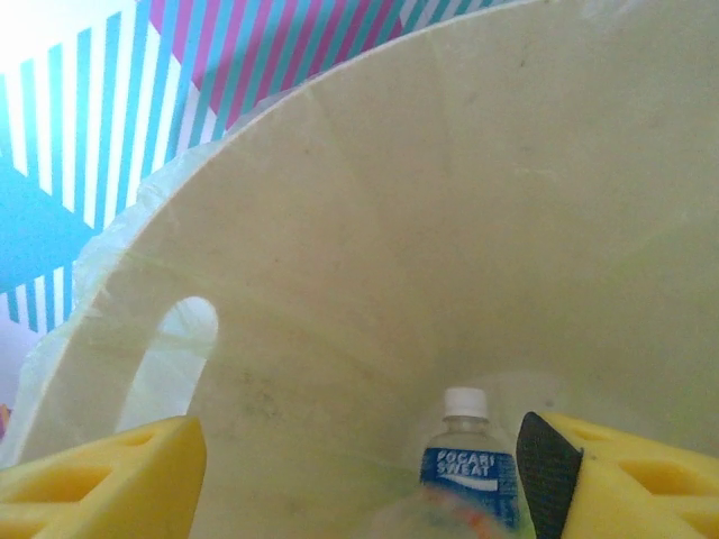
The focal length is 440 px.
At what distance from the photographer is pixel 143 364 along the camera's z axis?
0.494 feet

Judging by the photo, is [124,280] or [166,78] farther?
[166,78]

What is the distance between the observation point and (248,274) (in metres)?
0.173

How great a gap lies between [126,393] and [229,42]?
13.5cm

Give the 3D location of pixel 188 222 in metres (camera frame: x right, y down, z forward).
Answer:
(-0.058, -0.017, 0.153)

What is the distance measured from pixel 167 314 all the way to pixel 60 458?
0.085 meters

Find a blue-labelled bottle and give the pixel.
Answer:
(471,465)

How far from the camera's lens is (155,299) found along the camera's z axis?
14.9 centimetres

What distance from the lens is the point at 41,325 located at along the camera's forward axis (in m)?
0.264

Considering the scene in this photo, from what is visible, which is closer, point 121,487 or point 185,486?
point 121,487

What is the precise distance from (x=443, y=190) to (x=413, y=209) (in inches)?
0.61

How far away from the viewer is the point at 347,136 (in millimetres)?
167

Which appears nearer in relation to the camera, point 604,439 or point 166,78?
point 604,439

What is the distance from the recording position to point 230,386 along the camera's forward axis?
0.186m

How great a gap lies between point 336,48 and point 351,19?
0.040 feet

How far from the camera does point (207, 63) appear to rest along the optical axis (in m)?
0.173

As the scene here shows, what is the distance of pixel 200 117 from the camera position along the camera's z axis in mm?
189

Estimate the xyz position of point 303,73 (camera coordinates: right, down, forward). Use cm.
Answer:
(-2.1, -8.3, 18.5)
